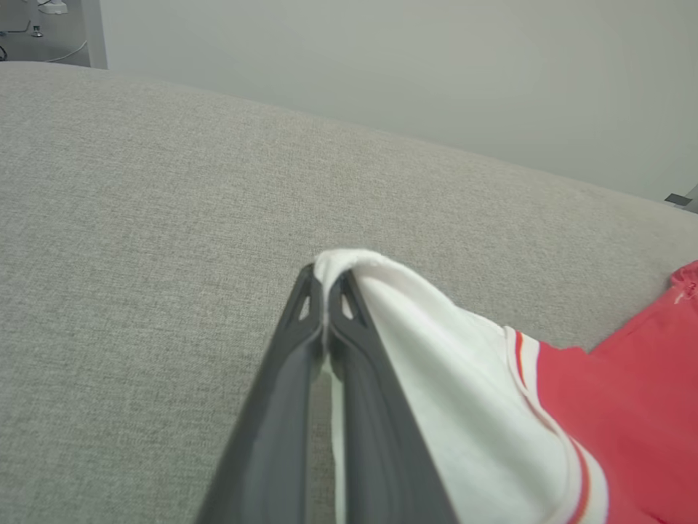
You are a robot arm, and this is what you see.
the spot at pixel (235, 349) distance from lens (centimetres):
16.3
depth to the spot at pixel (572, 167) (centimetres):
73.5
the spot at pixel (692, 145) distance from lens (centimetres):
71.4
distance camera to the spot at pixel (167, 267) (centimetres):
17.9
depth at the spot at pixel (231, 236) (centimetres):
20.7
viewer distance to the spot at pixel (174, 364) (centimetres):
15.0
depth of the spot at pixel (414, 188) (centimetres):
30.5
